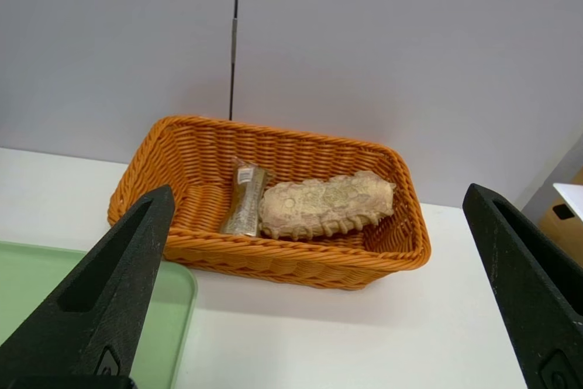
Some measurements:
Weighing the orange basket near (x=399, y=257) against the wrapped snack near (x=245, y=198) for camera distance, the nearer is the orange basket.
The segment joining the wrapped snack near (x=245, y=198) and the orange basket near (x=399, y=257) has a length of 6.8 inches.
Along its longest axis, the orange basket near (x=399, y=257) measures 11.6 inches.
